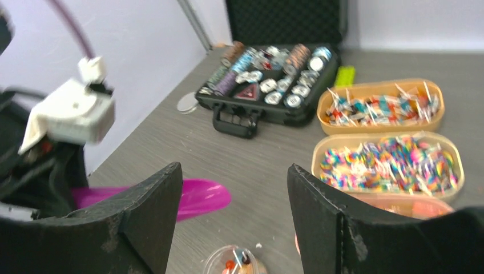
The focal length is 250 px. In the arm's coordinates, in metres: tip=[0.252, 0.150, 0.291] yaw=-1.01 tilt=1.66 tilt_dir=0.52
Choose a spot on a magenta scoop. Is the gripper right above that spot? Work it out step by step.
Magenta scoop: at (205, 198)
Going straight down, the gripper lands: below the image
Error right in the image ≈ -0.083 m
Error up in the image ≈ 0.066 m
Image right, in the arm's axes = (cos(yaw), sin(yaw)) = (cos(-1.01), sin(-1.01)) = (0.532, -0.847)
Image up, in the arm's axes = (-sin(yaw), cos(yaw)) = (0.847, 0.532)
Move = error right · image right + error up · image up = -0.083 · (0.532, -0.847) + 0.066 · (0.847, 0.532) = (0.012, 0.105) m
New position = tip + move = (0.252, 0.150) + (0.012, 0.105) = (0.264, 0.255) m
Distance to move = √(0.012² + 0.105²) = 0.106 m
Lined up (within 0.02 m)? 0.106 ≥ 0.02, so no
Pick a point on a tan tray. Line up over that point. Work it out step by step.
Tan tray: at (362, 91)
Going straight down, the gripper lands: below the image
Error right in the image ≈ 0.172 m
Error up in the image ≈ 0.309 m
Image right, in the arm's axes = (cos(yaw), sin(yaw)) = (cos(-1.01), sin(-1.01)) = (0.532, -0.847)
Image up, in the arm's axes = (-sin(yaw), cos(yaw)) = (0.847, 0.532)
Move = error right · image right + error up · image up = 0.172 · (0.532, -0.847) + 0.309 · (0.847, 0.532) = (0.353, 0.019) m
New position = tip + move = (0.252, 0.150) + (0.353, 0.019) = (0.605, 0.169) m
Distance to move = √(0.353² + 0.019²) = 0.354 m
Lined up already (within 0.02 m)? 0.354 ≥ 0.02, so no
